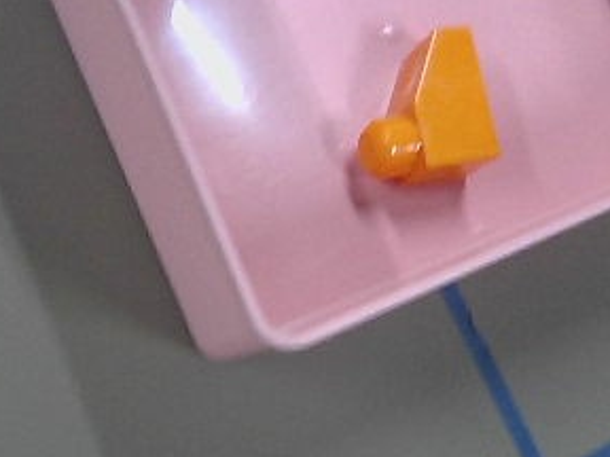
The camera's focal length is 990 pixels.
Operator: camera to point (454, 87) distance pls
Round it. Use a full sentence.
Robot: The image puts point (454, 87) at a depth of 19 in.
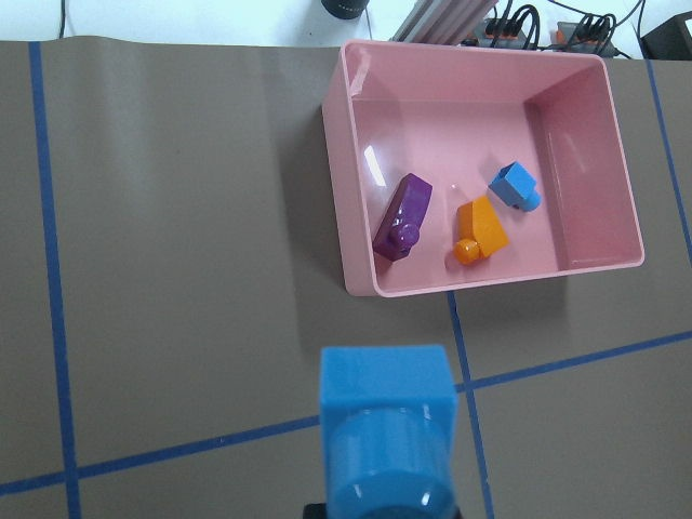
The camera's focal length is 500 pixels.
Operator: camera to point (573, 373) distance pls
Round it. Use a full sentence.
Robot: The image puts point (573, 373) at a depth of 24 in.
